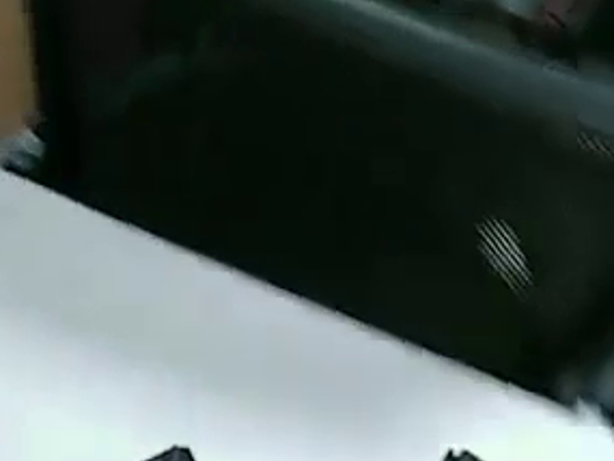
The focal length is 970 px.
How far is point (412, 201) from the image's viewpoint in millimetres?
605

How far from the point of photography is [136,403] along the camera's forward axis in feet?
1.449

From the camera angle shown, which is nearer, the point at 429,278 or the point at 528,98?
the point at 528,98

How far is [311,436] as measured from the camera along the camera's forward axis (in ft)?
1.494

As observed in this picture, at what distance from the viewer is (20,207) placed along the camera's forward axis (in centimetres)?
52.5

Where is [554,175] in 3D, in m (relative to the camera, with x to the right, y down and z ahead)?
(0.134, -0.029, 0.543)

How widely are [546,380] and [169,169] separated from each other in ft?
0.970

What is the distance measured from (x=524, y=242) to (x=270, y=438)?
0.222 meters

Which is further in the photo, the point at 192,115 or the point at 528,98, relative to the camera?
the point at 192,115

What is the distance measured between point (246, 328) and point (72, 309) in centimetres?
9.0

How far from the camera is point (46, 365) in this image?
0.445m

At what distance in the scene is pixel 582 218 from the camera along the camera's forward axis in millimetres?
560

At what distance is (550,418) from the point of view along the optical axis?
0.512 metres

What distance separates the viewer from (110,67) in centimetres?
64.1

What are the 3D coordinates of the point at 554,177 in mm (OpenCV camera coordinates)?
(135, -28, 545)

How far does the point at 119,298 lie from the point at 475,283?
0.800 ft

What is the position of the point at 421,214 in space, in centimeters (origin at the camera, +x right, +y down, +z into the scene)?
(7.1, -1.0, 61.0)

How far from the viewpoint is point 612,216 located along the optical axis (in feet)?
1.803

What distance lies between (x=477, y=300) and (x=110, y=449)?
298 mm

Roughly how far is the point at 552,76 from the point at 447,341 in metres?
0.259
